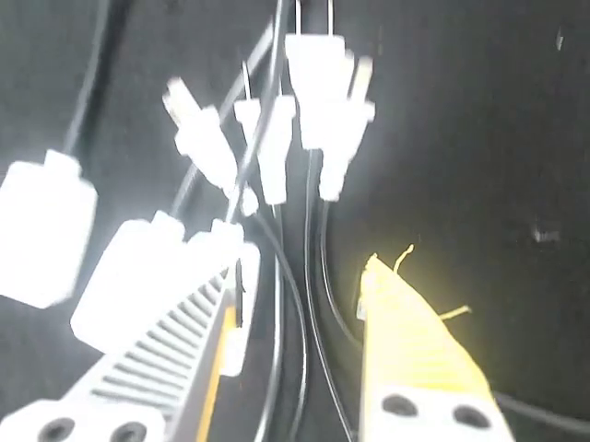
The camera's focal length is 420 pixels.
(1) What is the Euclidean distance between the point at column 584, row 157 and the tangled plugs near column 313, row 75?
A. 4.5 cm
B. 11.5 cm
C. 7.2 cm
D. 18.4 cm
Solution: B.
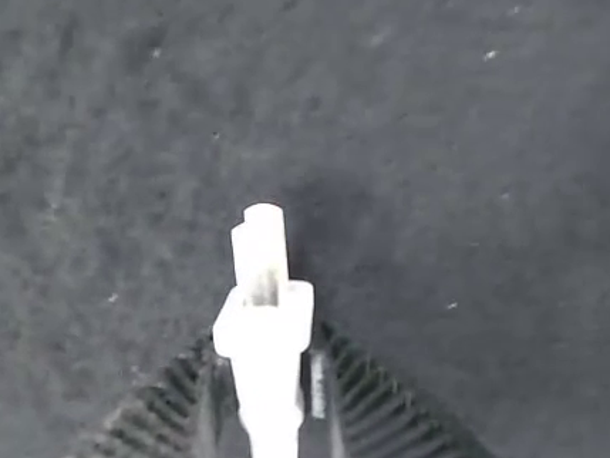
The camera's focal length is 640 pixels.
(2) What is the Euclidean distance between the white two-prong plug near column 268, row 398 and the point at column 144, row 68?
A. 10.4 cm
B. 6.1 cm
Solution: B.
